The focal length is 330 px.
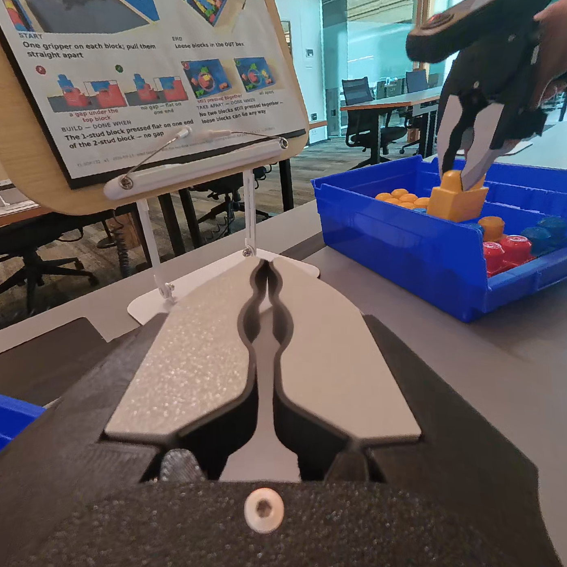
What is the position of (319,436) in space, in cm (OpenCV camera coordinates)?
(0.7, 3.1, 6.7)

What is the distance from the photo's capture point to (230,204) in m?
2.705

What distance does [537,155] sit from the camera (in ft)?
3.114

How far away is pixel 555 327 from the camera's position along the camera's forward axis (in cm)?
31.4

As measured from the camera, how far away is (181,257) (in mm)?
551

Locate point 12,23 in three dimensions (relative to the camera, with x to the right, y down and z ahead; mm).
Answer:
(-210, -201, 244)

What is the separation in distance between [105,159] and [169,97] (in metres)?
0.094

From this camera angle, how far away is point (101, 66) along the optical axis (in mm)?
283

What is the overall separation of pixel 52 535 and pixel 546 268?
1.261ft

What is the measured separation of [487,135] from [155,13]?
1.145 ft

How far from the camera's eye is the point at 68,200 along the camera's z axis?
270 mm

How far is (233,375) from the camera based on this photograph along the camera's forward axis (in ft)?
0.246

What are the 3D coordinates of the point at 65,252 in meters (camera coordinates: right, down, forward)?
(-1.883, -0.272, 2.724)

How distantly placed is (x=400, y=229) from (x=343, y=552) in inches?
13.63

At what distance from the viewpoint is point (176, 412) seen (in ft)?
0.217

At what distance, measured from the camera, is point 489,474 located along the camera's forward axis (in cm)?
5.9

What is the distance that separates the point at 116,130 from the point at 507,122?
14.35 inches

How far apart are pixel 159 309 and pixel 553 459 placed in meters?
0.386
